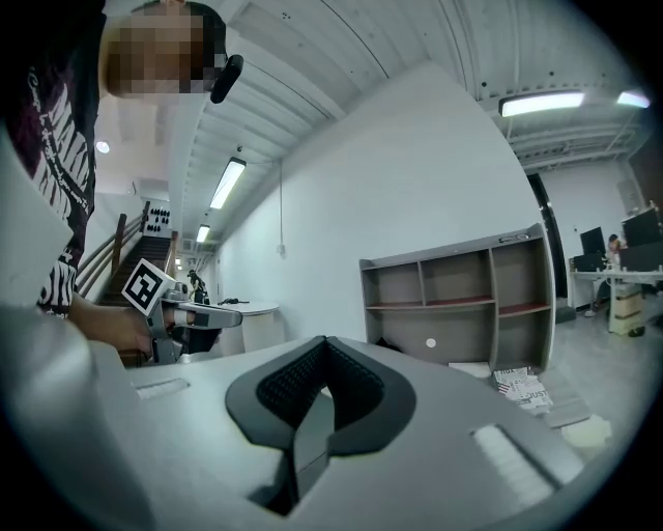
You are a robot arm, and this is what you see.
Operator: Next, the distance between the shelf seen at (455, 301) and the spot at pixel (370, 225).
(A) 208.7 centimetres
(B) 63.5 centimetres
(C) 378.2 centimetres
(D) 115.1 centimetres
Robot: B
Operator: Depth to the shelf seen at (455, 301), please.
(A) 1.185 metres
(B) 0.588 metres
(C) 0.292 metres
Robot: B
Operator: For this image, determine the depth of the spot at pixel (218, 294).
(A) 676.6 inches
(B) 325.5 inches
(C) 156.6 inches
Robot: C
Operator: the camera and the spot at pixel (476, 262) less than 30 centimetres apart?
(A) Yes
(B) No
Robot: B
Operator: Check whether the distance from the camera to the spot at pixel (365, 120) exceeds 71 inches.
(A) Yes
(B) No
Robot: B
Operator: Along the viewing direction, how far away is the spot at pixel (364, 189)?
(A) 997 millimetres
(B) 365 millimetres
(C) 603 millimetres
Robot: A
